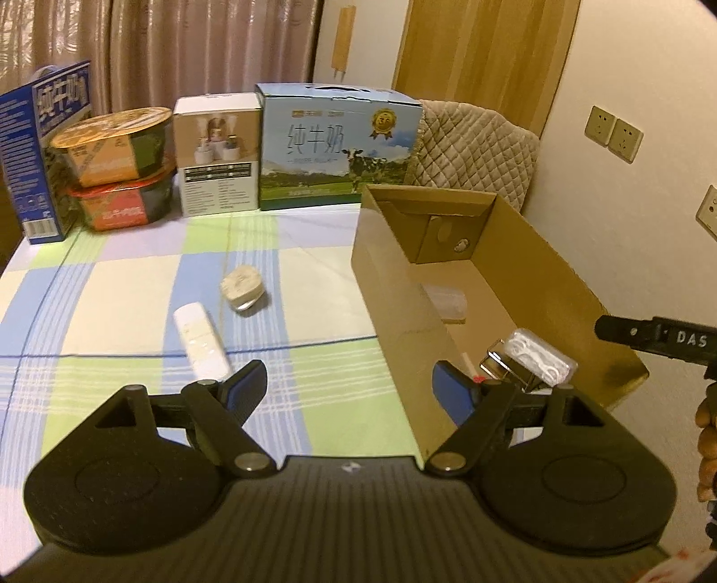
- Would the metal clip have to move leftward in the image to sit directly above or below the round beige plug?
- yes
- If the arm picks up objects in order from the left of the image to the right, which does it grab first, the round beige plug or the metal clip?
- the round beige plug
